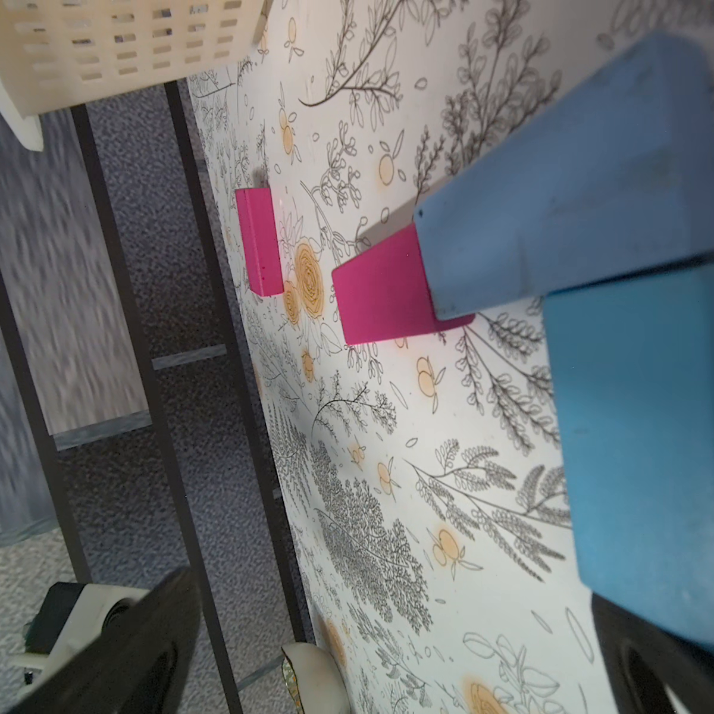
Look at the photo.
The side offset from the fingertips to the light blue block at (661,450) works out to 4.6 cm right.
Ignoring sideways offset, the duller blue block at (575,209) is ahead of the fingertips along the gripper's pointing direction by 1.4 cm.
To grasp the duller blue block at (575,209), the jaws have to slide right.
In the tool frame, the up-or-down offset from the tool line to the duller blue block at (575,209) is 7.8 cm up.
